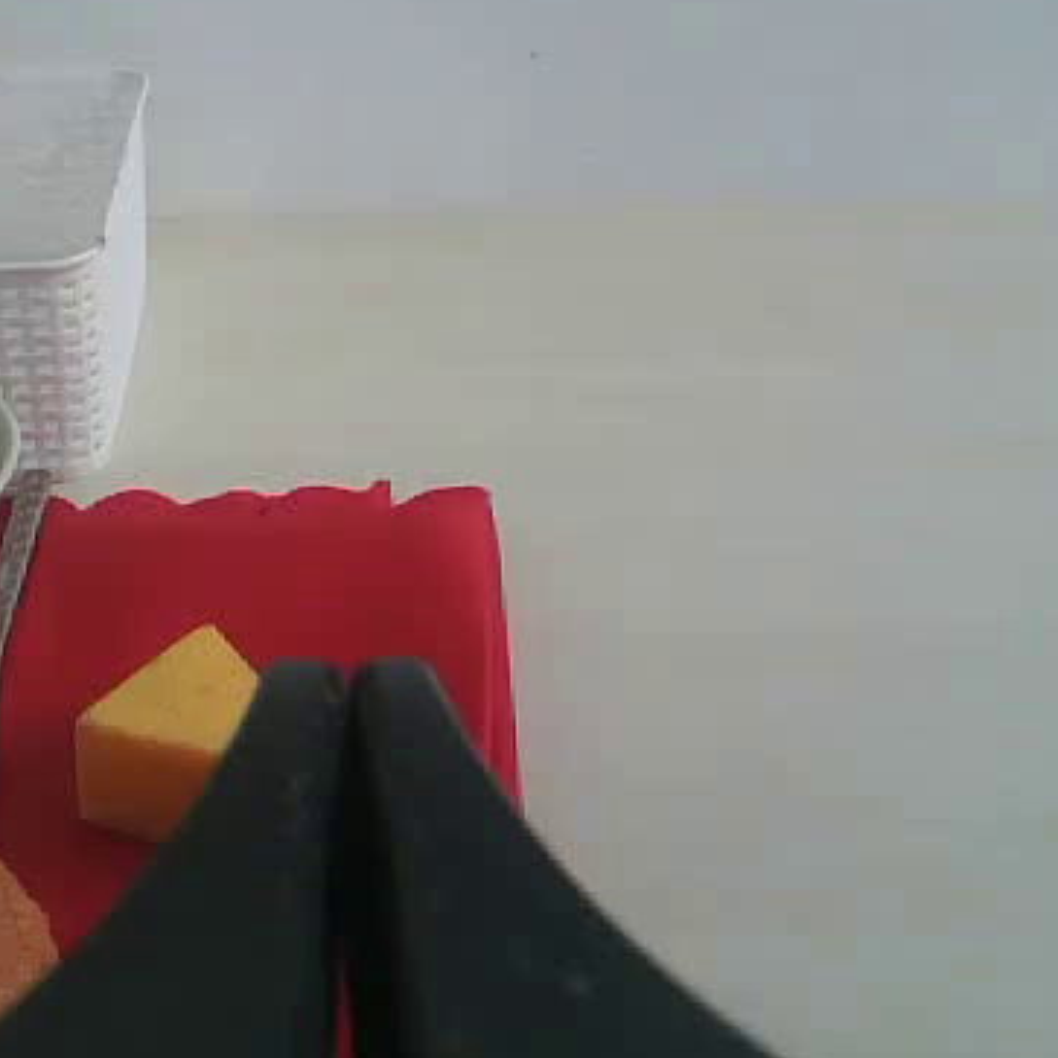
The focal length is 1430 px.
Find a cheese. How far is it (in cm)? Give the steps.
Location: (164, 730)
Endpoints: (95, 823), (221, 634)
Apparent span = sqrt((221 - 95)^2 + (823 - 634)^2) = 227 px
Real span: about 5.5 cm
Distance = focal length * real span / apparent span = 1430 * 5.5 / 227 = 34.6 cm
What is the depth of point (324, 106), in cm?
69.1
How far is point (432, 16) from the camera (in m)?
0.666
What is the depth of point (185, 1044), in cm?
6.6
